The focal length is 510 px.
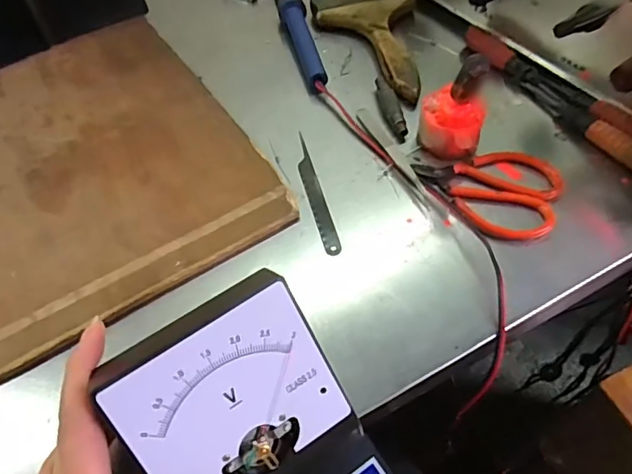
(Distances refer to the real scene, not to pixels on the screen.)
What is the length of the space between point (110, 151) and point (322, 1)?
256 mm

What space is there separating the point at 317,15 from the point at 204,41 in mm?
116

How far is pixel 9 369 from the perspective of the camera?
0.31 metres

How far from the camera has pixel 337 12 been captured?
49.5 cm

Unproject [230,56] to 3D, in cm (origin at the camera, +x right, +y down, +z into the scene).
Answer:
(-8.4, -17.7, 49.9)

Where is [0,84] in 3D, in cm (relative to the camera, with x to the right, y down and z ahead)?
(-29.2, -14.1, 47.0)

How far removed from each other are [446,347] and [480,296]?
0.135ft

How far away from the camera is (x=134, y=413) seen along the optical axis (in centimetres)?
21.4

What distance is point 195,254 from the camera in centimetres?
34.9

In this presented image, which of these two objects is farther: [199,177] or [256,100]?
[256,100]

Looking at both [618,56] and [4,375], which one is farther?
[618,56]

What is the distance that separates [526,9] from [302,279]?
30.3cm

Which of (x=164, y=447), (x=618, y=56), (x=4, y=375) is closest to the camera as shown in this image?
(x=164, y=447)

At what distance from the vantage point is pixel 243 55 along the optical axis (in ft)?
1.64

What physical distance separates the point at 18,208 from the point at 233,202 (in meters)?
0.16

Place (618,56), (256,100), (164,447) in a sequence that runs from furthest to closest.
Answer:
(256,100) → (618,56) → (164,447)

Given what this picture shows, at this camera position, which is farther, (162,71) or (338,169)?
(162,71)

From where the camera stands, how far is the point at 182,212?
36.9 cm

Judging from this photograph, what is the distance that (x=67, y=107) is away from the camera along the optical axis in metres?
0.44

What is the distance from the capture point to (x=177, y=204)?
0.37 m

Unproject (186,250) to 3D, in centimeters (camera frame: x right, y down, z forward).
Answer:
(-8.9, 0.9, 35.1)

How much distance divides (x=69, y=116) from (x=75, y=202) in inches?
4.04

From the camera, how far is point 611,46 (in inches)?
15.20
